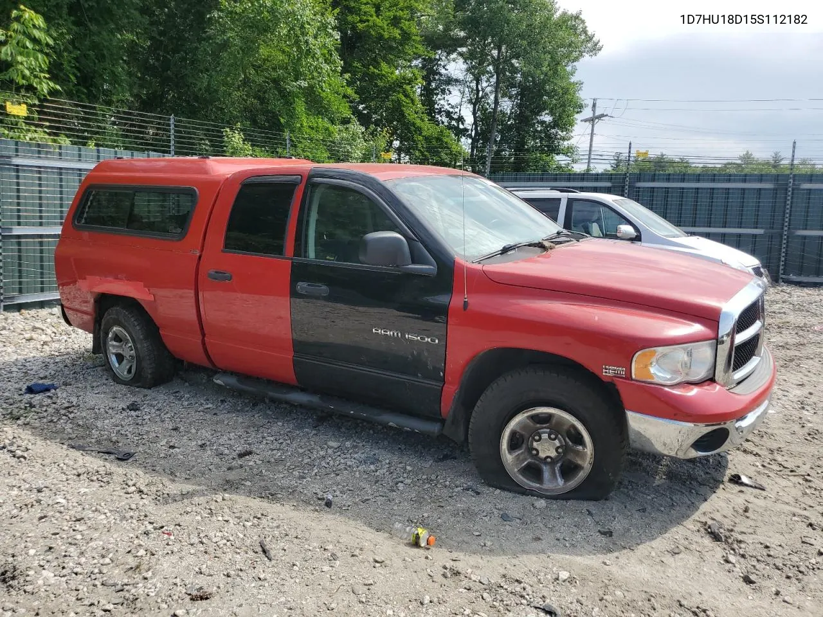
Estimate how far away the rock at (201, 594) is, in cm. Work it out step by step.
Edges: (187, 593), (215, 593)
True size ≈ 12.4 cm
Size in pixels = 215 − 187 = 28 px
Focal length ≈ 670 px
Depth = focal length × true size / size in pixels = 670 × 12.4 / 28 = 296.7 cm
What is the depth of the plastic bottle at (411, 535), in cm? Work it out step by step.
Edges: (393, 525), (435, 543)
True size ≈ 23.2 cm
Size in pixels = √((435 − 393)² + (543 − 525)²) = 46 px
Depth = focal length × true size / size in pixels = 670 × 23.2 / 46 = 337.9 cm
